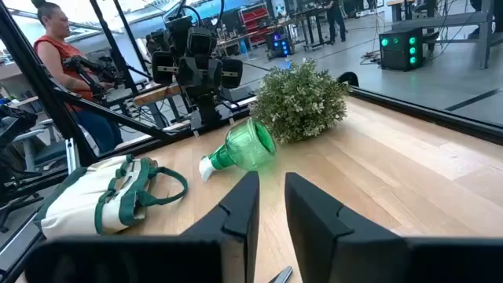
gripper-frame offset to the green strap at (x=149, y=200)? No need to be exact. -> Using the gripper's own axes, the move from the fingertips to the green strap at (x=149, y=200) is 0.18 m to the left, 0.18 m down and 0.26 m forward.
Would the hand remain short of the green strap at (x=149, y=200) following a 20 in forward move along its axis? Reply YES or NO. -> NO
